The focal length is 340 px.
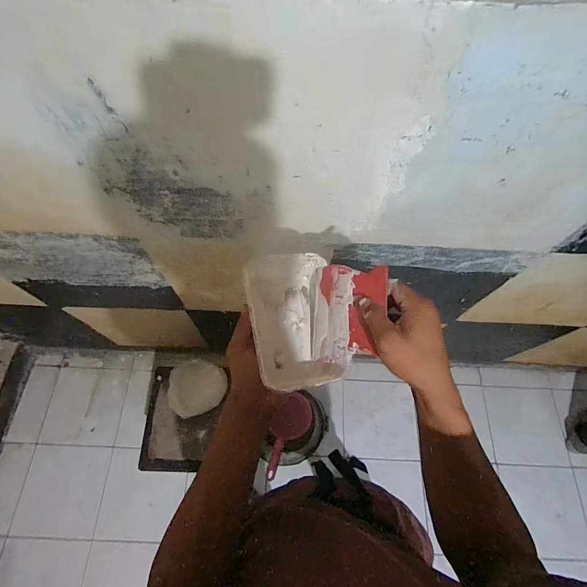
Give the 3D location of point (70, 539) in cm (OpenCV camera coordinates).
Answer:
(-74.7, 82.4, 114.2)

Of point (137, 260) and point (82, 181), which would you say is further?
point (137, 260)

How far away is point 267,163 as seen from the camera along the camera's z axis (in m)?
0.475

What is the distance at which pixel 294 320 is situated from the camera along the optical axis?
46.4 cm

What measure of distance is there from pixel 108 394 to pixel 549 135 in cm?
149.3

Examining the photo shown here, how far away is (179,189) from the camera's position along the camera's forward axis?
524 millimetres

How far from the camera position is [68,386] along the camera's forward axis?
1.333 meters

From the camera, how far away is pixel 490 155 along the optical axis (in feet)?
1.464

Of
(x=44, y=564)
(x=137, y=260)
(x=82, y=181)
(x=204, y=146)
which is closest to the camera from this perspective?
(x=204, y=146)

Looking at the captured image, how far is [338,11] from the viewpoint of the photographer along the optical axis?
30.8cm

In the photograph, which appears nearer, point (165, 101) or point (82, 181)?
point (165, 101)

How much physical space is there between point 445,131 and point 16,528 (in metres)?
1.622

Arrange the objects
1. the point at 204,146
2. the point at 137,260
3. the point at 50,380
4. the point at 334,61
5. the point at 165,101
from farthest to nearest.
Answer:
the point at 50,380, the point at 137,260, the point at 204,146, the point at 165,101, the point at 334,61

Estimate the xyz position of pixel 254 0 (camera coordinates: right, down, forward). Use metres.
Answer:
(-0.035, -0.260, 0.302)

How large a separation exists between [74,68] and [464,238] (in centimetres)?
62.0

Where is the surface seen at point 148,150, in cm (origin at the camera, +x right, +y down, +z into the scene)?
(-19.5, -19.2, 45.8)

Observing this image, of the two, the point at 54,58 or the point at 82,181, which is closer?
the point at 54,58

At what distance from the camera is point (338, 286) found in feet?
1.431

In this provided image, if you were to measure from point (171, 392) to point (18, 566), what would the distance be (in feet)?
2.601

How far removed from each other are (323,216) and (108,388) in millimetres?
1197

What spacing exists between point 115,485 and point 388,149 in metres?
1.447

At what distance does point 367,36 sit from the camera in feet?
1.064

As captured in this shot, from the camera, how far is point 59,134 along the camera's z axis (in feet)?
1.446
